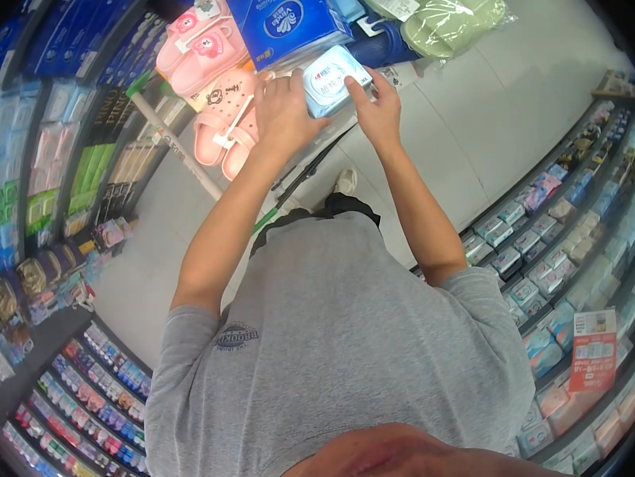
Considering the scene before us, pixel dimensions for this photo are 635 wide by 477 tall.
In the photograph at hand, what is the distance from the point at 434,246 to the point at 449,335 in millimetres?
175

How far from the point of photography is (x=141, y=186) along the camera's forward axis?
138.1cm

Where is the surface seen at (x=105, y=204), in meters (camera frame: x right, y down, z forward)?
(-1.373, -0.248, 1.147)

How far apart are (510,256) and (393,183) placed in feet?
3.391

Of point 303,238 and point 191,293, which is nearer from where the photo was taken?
point 191,293

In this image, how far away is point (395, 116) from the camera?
31.3 cm

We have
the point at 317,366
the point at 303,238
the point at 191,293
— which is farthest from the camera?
the point at 303,238

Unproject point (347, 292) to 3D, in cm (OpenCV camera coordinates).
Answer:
(3.3, 5.9, 26.6)

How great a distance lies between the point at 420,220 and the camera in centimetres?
34.3

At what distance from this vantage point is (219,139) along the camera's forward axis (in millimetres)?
378

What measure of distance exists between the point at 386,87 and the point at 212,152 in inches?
13.15

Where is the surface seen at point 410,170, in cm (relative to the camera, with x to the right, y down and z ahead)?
(13.6, -10.0, 33.3)

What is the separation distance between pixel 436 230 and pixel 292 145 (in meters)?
0.242

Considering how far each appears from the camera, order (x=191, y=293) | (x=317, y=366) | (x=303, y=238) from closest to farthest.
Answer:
(x=317, y=366), (x=191, y=293), (x=303, y=238)

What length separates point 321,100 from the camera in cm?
34.7

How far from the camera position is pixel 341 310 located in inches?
9.51

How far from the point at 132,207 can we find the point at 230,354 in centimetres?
182.6

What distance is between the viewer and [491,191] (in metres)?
1.223

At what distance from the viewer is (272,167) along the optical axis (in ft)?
1.022

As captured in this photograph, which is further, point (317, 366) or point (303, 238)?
point (303, 238)

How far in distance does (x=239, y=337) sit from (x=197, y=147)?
1.257 ft

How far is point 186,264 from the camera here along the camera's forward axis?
293 mm
